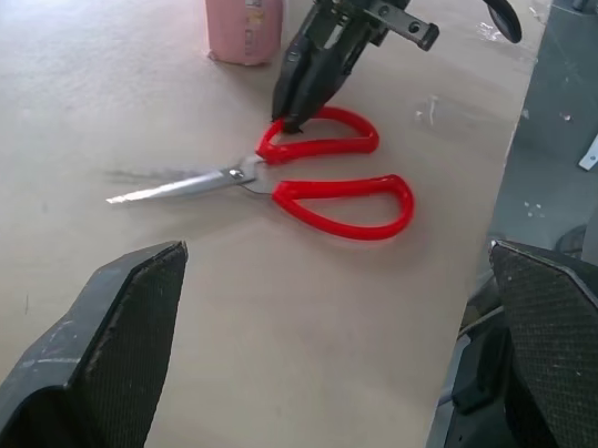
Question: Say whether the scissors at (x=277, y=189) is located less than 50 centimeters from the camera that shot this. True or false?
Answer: true

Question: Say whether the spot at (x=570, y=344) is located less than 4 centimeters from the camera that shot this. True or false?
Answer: false

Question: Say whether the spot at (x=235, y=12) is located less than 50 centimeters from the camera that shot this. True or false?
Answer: true

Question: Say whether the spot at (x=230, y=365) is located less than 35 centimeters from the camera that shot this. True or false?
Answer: true

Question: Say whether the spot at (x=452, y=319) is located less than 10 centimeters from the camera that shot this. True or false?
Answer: false

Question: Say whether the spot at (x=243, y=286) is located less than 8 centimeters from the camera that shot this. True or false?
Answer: false

